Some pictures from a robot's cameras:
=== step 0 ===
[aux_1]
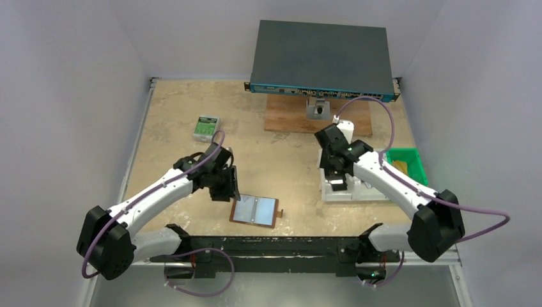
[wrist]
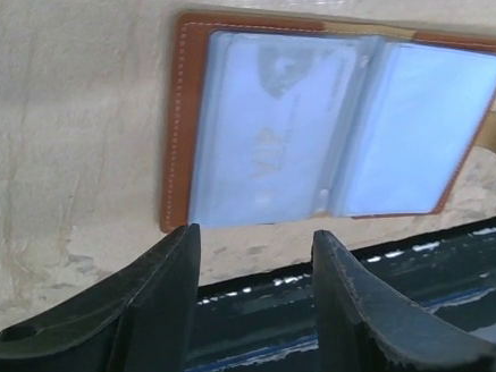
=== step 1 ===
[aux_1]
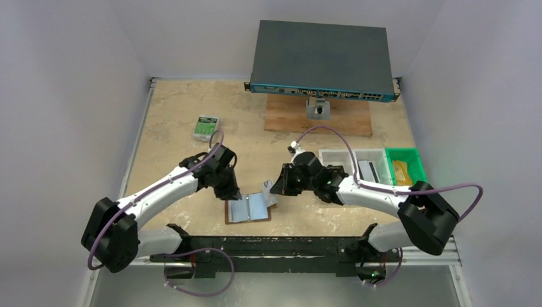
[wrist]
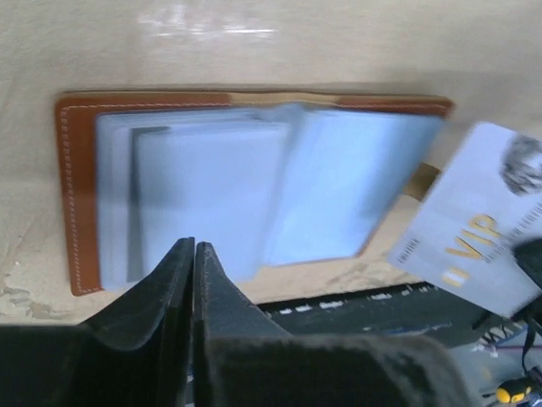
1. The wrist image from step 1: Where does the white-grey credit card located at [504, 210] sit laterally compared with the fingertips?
Right 11.1 cm.
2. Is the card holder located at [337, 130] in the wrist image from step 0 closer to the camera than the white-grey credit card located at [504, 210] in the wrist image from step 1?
Nope.
